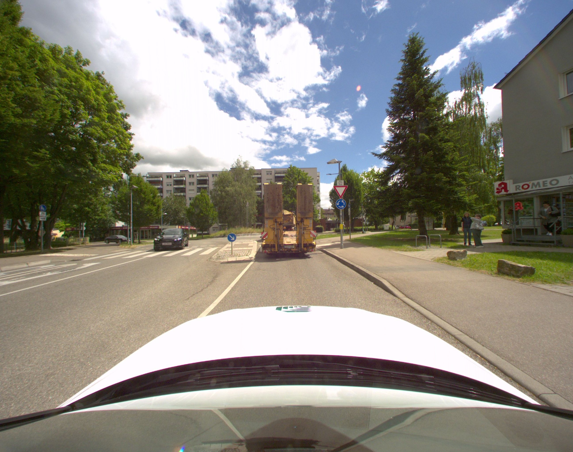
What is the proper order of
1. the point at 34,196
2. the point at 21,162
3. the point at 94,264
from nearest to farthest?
the point at 94,264
the point at 21,162
the point at 34,196

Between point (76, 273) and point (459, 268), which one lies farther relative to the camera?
point (76, 273)

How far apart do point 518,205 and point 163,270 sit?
1893 centimetres

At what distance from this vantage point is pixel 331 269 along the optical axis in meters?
7.51

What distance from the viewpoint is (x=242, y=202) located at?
175 ft

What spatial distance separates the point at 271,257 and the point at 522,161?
51.1ft

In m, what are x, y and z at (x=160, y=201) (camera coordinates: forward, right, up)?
(24.40, -14.84, 2.64)

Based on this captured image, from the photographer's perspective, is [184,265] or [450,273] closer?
[450,273]

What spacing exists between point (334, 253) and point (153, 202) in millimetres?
21436

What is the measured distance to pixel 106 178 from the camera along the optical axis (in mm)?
14518

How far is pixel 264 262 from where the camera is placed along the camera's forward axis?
9.11 meters

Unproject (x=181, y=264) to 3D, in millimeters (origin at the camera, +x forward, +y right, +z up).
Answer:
(9212, -4681, -1668)

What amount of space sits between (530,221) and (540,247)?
371cm

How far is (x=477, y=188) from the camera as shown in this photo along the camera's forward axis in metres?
18.4

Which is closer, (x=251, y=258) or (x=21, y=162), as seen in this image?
(x=251, y=258)

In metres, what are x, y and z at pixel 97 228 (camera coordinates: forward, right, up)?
(49.95, -45.06, -0.92)

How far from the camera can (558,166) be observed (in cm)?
1114

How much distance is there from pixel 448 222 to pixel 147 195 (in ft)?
135

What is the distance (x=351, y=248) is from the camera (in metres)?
12.3

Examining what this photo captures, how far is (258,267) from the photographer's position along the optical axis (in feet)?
26.9

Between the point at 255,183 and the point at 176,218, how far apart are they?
93.0 ft

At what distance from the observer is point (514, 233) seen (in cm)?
1116

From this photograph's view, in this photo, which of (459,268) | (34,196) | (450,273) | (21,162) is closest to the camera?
(450,273)
